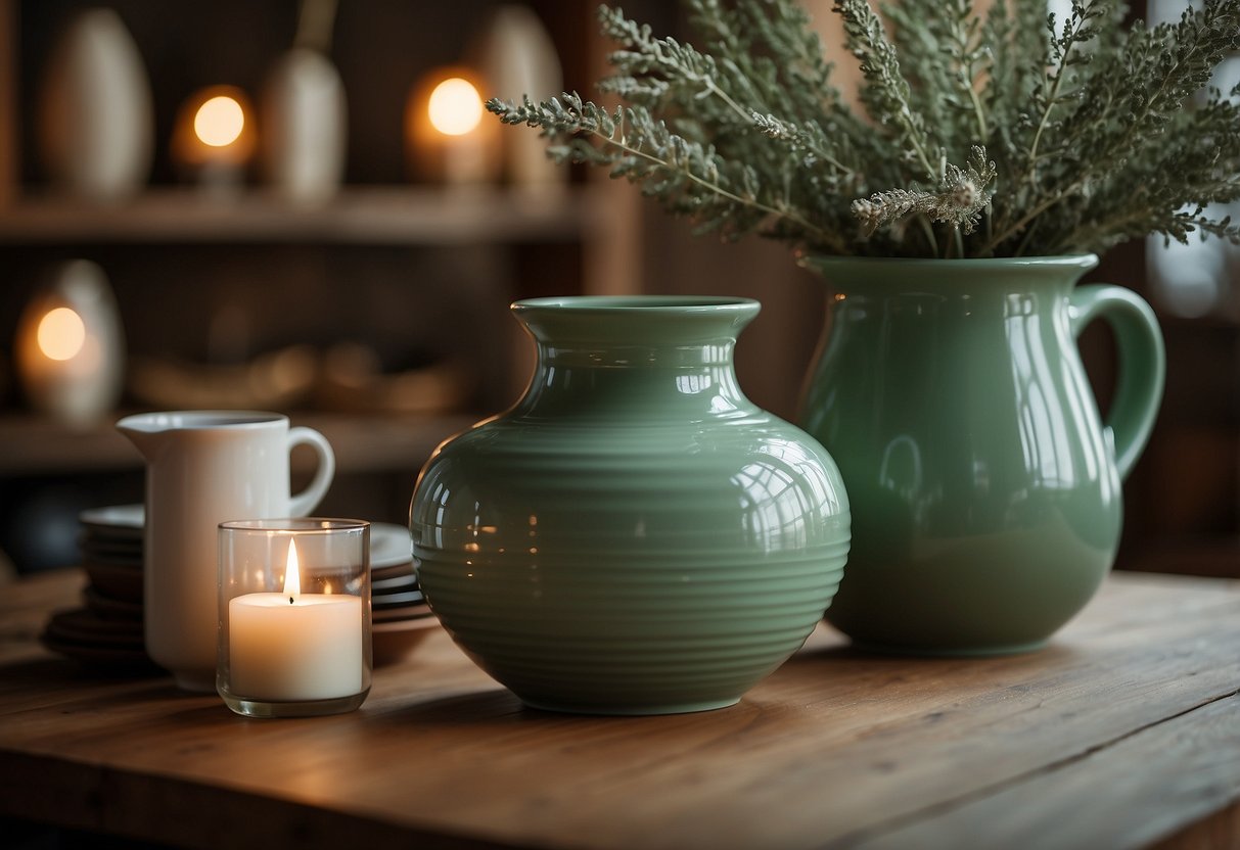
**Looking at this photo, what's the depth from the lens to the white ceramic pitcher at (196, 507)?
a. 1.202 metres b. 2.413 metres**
a

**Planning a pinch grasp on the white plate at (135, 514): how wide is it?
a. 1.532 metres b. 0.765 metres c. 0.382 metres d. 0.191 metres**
d

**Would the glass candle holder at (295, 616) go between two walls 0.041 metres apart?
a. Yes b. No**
b

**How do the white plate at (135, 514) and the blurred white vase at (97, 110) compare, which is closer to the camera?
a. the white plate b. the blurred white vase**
a

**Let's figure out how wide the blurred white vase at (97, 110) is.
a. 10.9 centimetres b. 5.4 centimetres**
a

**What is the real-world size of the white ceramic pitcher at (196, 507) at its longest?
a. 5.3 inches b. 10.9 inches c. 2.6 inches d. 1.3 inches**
a

